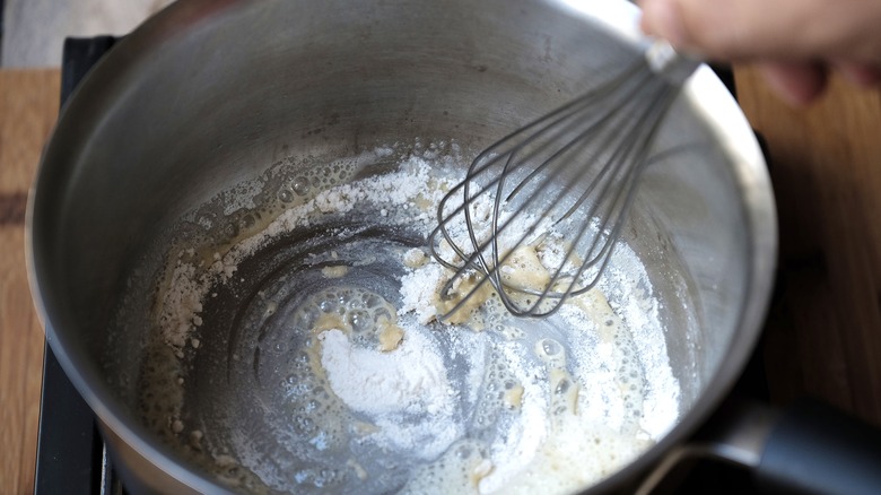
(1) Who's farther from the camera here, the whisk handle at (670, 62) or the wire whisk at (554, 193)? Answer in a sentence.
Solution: Between the whisk handle at (670, 62) and the wire whisk at (554, 193), the more distant from the lens is the wire whisk.
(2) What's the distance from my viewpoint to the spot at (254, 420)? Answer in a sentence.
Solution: The z-distance from the camera to the spot at (254, 420) is 36.1 centimeters.
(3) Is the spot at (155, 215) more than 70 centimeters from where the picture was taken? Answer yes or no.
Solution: No.
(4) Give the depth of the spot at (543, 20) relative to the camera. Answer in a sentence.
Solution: In camera coordinates, the spot at (543, 20) has a depth of 35.0 centimeters.
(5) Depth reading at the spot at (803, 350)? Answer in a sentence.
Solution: Along the camera's viewing axis, the spot at (803, 350) is 36.0 centimeters out.
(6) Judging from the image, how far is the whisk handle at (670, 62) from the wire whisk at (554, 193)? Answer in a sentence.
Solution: distance from the whisk handle at (670, 62) to the wire whisk at (554, 193) is roughly 8.0 centimeters
